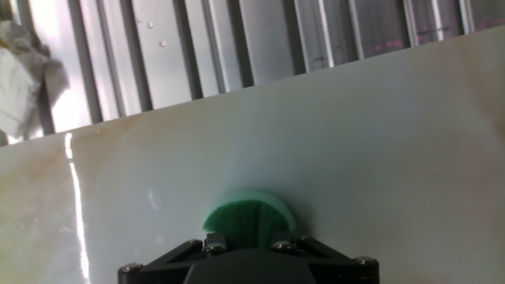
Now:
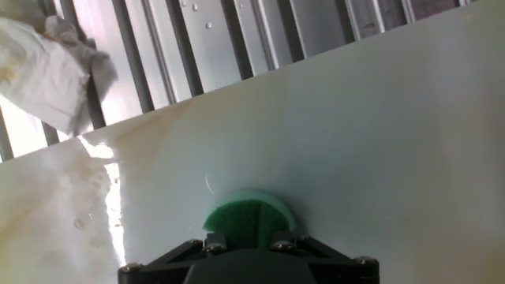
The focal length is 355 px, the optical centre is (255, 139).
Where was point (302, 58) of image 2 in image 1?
[252, 84]
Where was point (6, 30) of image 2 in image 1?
out of view
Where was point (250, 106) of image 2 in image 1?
[196, 126]
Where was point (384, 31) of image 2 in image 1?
[332, 65]
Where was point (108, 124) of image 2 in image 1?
[57, 131]
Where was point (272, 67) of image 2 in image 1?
[222, 89]
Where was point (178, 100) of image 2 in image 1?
[128, 113]
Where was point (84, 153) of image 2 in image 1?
[33, 157]
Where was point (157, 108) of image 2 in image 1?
[106, 120]
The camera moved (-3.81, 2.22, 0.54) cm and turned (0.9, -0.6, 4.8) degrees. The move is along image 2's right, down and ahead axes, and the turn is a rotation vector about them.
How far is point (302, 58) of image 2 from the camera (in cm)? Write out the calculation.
Match in image 1: (252, 84)
Lens distortion: small
Corrected for the turn = (252, 84) rotated by (-0.9, 0.6, -4.8) degrees = (251, 90)
Parallax in x = 251 - 302 = -51 px
Pixels from centre = 251 - 255 = -4 px
Depth = (focal length * move right - pixels from centre * move ahead) / parallax = (355 * (-3.81) - (-4) * 0.54) / (-51) = (-1352.55 - (-2.16)) / (-51) = -1350.39 / (-51) = 26.5 cm
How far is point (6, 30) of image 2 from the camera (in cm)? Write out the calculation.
Match in image 1: out of view, so can't triangulate
Depth ~ 25.6 cm
